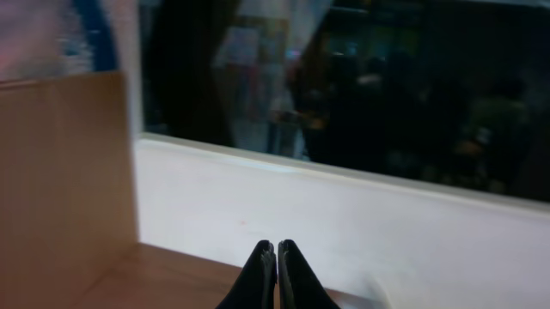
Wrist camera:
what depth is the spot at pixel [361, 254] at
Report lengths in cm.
Around 79.2cm.
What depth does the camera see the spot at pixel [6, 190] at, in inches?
Around 20.2in.
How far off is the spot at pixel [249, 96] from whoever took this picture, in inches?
Around 29.5in.
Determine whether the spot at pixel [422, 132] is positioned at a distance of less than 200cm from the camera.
Yes.
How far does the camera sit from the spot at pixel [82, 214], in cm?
Around 68.5cm.
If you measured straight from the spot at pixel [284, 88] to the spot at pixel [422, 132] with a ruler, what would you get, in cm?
Around 36.9cm.
